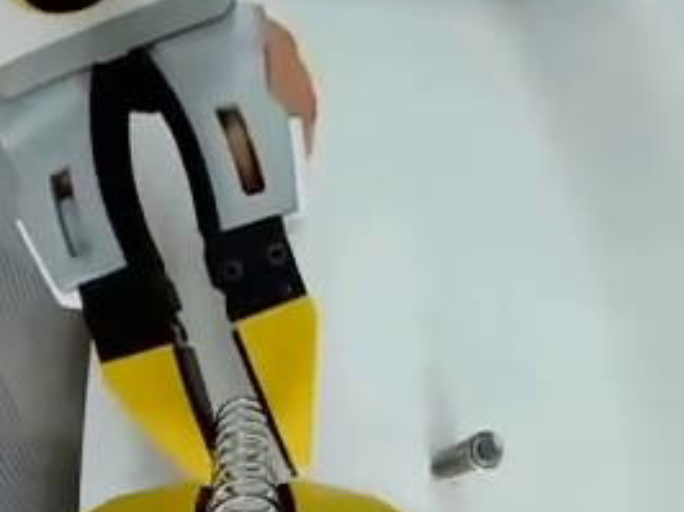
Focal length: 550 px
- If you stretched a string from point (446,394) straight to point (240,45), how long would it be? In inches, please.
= 7.5
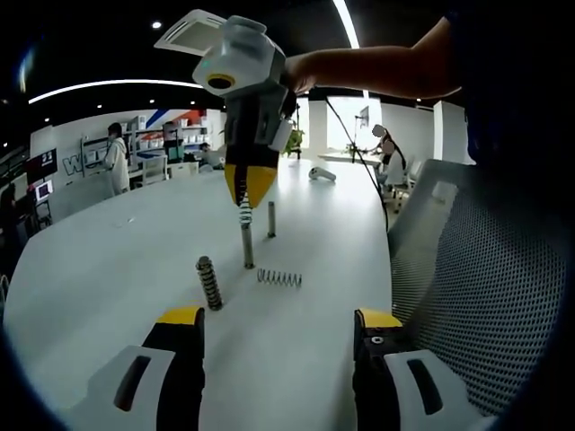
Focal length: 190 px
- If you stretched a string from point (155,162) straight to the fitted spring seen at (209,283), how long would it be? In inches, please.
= 126.5
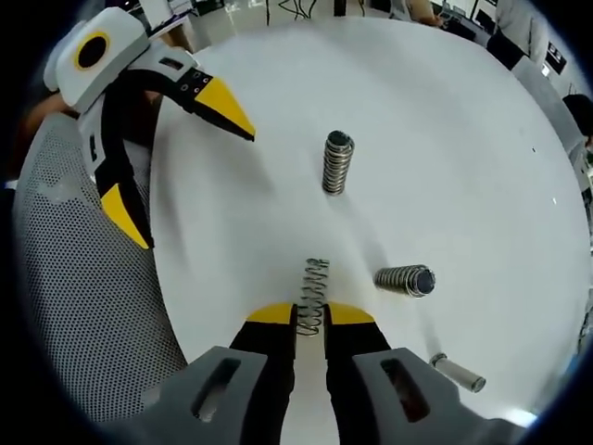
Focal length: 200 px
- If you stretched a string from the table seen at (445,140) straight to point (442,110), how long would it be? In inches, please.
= 2.2
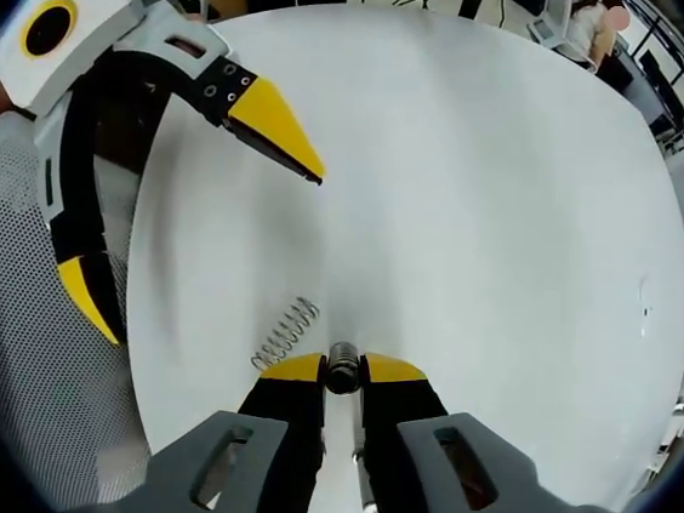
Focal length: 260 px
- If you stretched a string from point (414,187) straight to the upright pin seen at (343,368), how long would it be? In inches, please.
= 4.9
